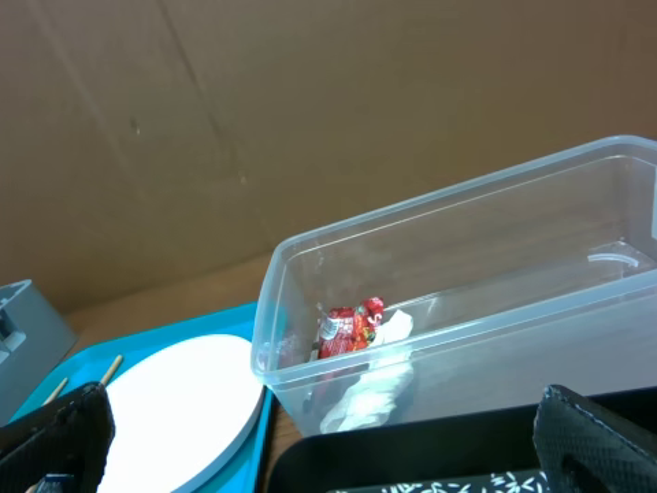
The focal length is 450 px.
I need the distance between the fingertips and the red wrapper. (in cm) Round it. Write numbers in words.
Thirty centimetres.
